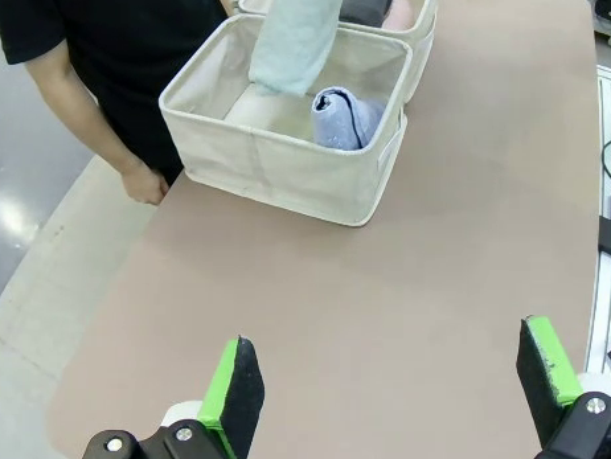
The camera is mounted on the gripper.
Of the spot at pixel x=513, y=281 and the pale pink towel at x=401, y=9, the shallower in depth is the spot at pixel x=513, y=281.
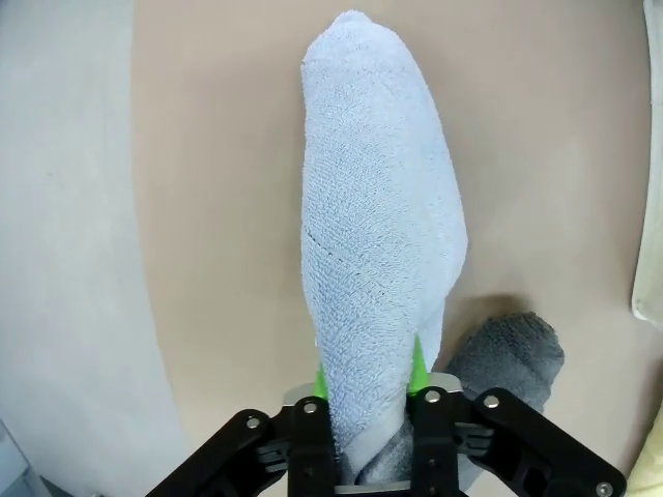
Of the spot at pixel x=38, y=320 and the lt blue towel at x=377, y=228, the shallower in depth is the lt blue towel at x=377, y=228.
